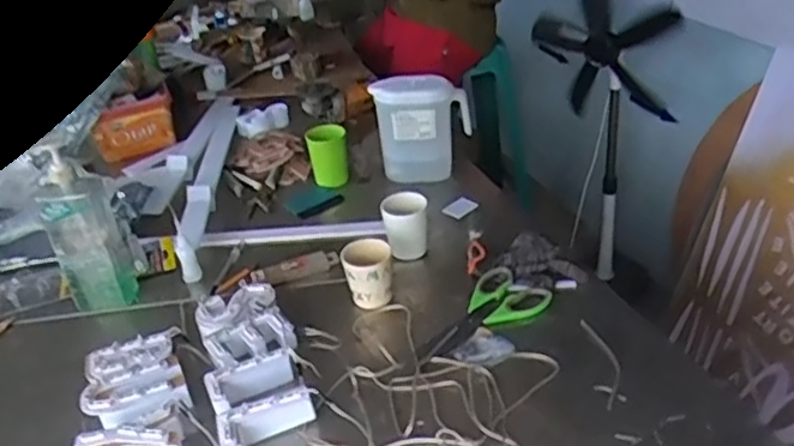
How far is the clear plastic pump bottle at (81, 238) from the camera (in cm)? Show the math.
Opposite edges: (50, 146), (116, 308)
Physical size ~ 27.2 cm
Size in pixels = sqrt((116 - 50)**2 + (308 - 146)**2) = 175 px
Focal length ~ 730 px
Depth = focal length * physical size / size in pixels = 730 * 27.2 / 175 = 113.5 cm
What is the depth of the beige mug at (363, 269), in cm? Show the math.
Opposite edges: (366, 238), (366, 309)
Physical size ~ 10.9 cm
Size in pixels = 309 - 238 = 71 px
Depth = focal length * physical size / size in pixels = 730 * 10.9 / 71 = 112.1 cm
